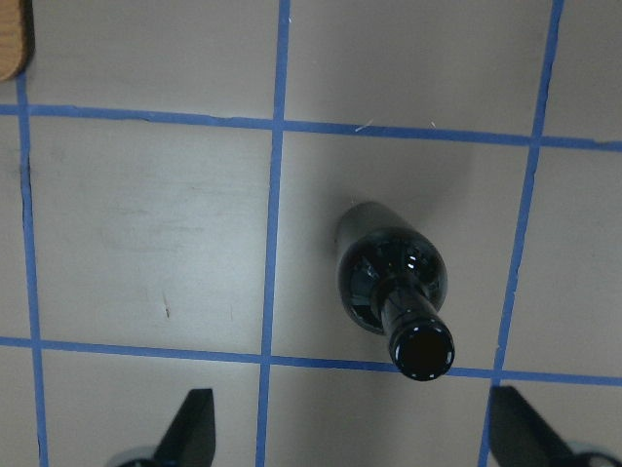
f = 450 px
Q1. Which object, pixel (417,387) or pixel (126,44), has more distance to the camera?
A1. That's pixel (417,387).

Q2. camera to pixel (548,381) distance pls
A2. Estimated at 46.6 cm.

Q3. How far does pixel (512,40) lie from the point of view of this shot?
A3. Approximately 39.9 cm.

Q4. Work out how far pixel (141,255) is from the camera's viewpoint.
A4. 45.0 cm, roughly.

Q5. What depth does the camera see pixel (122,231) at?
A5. It's 44.5 cm away.

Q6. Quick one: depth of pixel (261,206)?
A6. It's roughly 43.6 cm from the lens.

